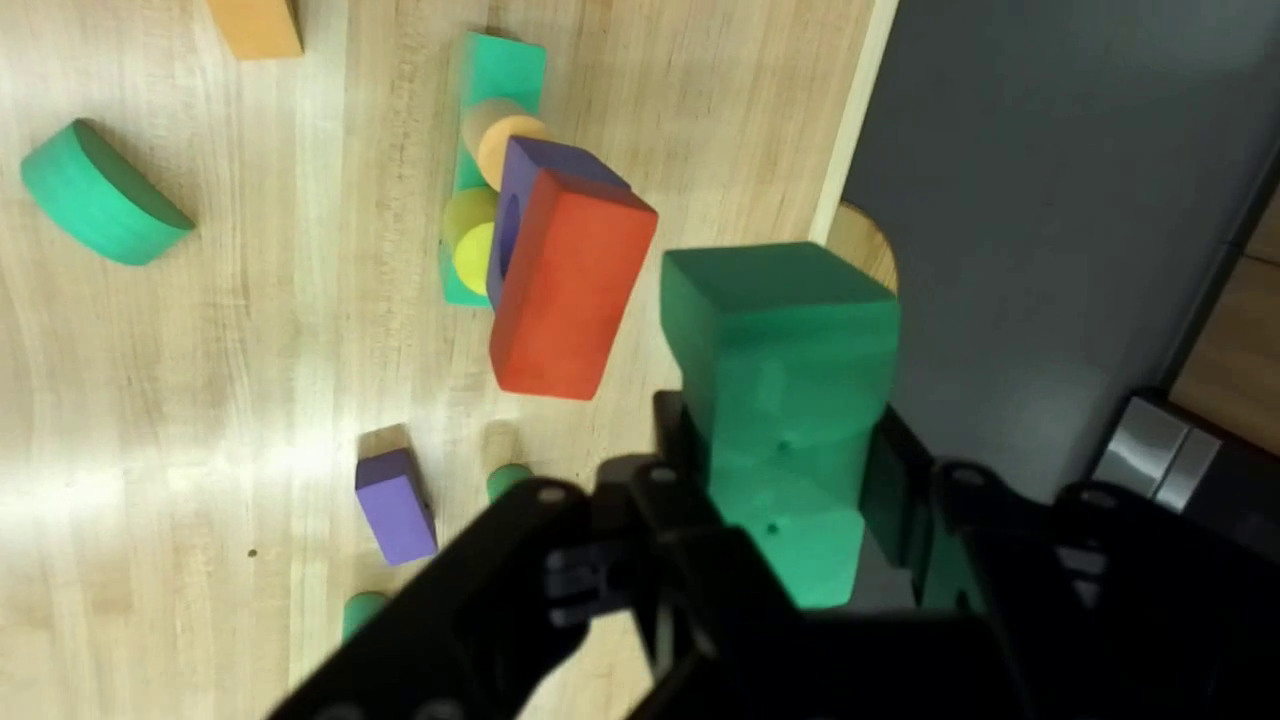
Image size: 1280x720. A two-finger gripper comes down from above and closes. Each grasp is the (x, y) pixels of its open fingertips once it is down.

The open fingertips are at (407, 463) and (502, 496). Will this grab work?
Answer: No

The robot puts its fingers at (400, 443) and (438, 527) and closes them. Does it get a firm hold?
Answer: Yes

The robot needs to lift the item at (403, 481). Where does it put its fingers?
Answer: [[358, 511], [435, 486]]

